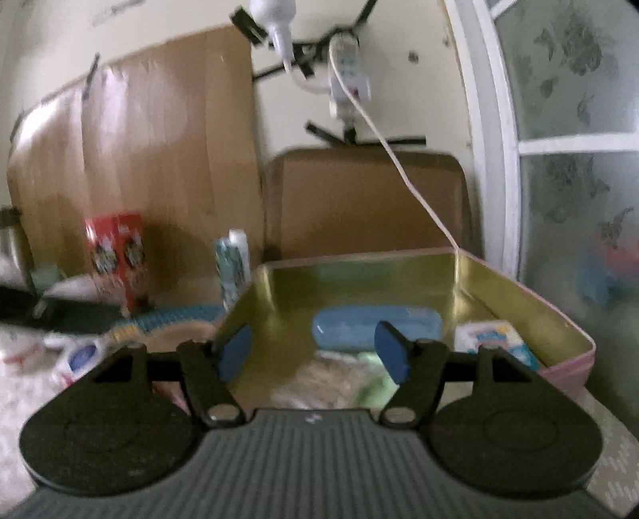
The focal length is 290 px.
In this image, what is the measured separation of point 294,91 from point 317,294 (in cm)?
35.5

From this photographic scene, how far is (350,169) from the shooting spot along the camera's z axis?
18.59 inches

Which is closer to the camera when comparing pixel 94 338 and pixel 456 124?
pixel 94 338

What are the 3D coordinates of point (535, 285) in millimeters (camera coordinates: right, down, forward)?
(390, 57, 407)

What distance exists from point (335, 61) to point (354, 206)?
24.2 centimetres

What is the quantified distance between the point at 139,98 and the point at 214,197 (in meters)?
0.277

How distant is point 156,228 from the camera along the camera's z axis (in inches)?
20.59

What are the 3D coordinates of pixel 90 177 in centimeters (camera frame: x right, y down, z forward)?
(-49.0, -16.7, 50.0)

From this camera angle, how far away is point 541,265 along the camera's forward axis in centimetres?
38.5

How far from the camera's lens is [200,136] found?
0.479 metres

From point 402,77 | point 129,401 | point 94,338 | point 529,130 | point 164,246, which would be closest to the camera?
point 129,401

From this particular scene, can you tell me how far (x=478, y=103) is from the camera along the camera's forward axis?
16.94 inches

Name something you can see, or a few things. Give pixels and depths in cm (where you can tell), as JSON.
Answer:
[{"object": "tin", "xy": [519, 296], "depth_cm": 25.3}, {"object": "wall strip", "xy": [348, 72], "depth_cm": 42.3}, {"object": "white packet", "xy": [495, 339]}, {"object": "blue case", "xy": [372, 323]}, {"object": "white cable", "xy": [402, 172]}]

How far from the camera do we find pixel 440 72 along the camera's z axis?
0.456 metres

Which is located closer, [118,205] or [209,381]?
[209,381]

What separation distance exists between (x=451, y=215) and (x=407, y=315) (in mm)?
239

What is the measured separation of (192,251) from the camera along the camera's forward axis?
0.529 meters

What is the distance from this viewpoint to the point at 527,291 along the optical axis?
238 millimetres
